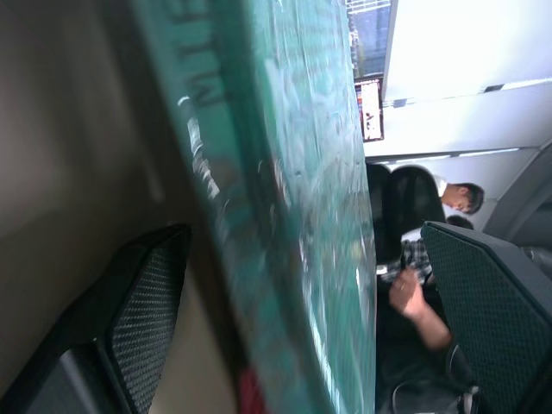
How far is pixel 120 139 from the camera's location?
0.088 m

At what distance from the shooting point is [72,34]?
0.250ft

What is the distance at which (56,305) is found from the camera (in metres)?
0.065

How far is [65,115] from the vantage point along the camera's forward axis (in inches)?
2.89

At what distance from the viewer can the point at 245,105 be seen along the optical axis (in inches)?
2.43

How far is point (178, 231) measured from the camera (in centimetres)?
9.1

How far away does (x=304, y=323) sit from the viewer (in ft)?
0.246

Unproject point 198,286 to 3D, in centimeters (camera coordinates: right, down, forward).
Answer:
(-2.5, 2.5, 11.0)

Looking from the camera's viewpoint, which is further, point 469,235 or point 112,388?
point 469,235

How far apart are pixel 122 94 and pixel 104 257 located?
4.3cm

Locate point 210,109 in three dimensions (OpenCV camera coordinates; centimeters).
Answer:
(-1.2, -1.8, 6.2)

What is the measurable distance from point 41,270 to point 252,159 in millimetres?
46

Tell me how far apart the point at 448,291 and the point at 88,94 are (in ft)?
0.345

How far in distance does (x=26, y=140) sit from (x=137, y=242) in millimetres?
30

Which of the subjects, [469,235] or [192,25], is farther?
[469,235]

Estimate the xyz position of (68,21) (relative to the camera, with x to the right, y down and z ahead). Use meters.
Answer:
(-0.046, -0.042, 0.075)

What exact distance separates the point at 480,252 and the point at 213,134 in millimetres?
62

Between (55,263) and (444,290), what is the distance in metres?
0.097

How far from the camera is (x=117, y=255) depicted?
75mm

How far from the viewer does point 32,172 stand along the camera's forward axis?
0.214 ft
